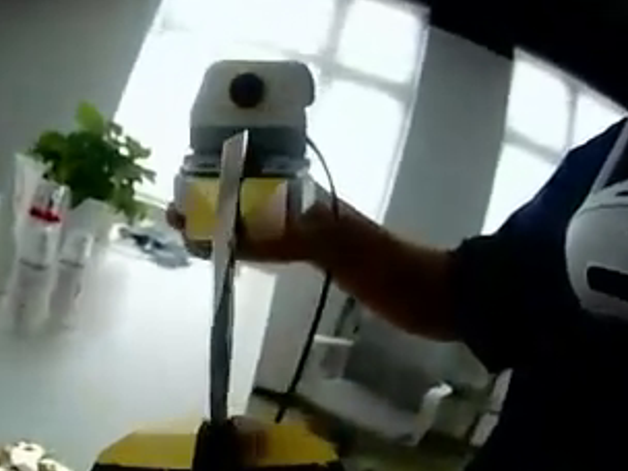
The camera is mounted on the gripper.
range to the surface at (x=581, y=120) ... 273 cm
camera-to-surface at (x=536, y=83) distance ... 270 cm
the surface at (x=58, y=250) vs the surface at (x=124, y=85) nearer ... The surface at (x=58, y=250)
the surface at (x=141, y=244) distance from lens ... 143 cm
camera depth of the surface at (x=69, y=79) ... 227 cm
